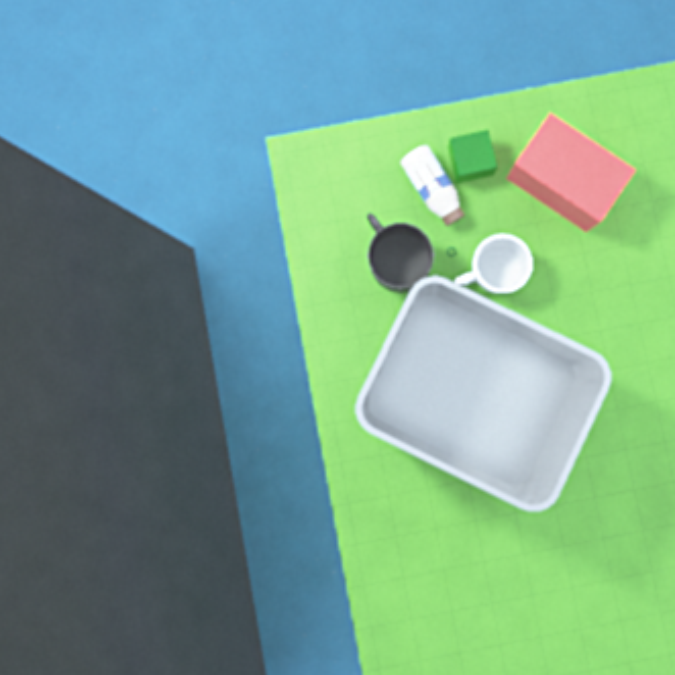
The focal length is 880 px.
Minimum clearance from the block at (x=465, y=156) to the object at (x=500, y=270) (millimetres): 89
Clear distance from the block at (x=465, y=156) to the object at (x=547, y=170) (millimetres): 17
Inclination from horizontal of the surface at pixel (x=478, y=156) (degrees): 0
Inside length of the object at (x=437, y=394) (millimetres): 238
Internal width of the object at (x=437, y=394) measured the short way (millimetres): 182
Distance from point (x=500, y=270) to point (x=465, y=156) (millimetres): 162
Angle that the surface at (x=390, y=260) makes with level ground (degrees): 0
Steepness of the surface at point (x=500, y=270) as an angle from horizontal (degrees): 0
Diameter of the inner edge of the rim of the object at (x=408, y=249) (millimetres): 81
